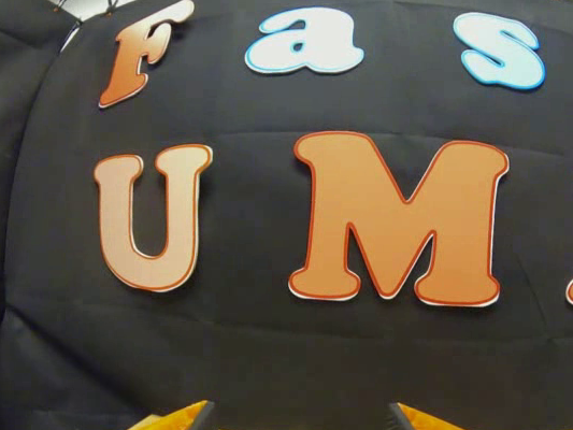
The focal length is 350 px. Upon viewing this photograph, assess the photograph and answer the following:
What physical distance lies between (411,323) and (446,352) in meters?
0.09

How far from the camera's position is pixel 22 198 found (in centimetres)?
72.7

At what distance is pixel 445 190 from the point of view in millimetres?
537

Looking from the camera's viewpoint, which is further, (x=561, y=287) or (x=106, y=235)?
(x=106, y=235)

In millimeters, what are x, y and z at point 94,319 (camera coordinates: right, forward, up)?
(-457, 681, -258)

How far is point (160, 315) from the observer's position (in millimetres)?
662

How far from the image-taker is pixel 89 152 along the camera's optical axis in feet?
2.39

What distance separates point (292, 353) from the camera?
0.60 m

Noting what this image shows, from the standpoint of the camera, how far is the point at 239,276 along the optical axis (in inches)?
24.90

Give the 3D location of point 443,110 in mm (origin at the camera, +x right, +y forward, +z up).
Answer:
(280, 560, 229)

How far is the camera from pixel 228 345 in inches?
24.76

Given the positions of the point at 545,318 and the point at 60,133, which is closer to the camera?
the point at 545,318

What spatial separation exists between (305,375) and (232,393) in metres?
0.17

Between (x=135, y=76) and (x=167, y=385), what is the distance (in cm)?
82.4

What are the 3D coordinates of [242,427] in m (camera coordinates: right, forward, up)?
(-0.109, 0.635, -0.538)

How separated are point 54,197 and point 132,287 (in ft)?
1.14

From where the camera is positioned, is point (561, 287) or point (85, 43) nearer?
point (561, 287)

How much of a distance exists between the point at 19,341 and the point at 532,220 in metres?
1.22

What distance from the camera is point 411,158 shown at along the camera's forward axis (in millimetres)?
568

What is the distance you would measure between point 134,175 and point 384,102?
527 mm

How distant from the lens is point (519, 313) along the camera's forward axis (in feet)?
1.60
